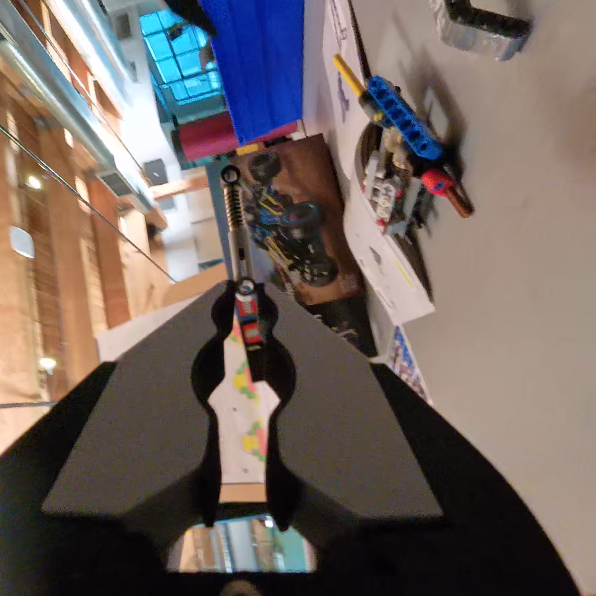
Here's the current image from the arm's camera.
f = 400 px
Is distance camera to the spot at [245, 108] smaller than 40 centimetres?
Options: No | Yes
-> No
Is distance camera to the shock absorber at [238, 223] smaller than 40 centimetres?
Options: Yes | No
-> Yes
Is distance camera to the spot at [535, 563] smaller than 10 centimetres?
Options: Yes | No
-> Yes
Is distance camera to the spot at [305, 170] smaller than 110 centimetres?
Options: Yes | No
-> Yes
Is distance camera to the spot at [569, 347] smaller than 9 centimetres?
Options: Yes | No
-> No
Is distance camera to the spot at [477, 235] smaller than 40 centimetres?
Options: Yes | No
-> Yes
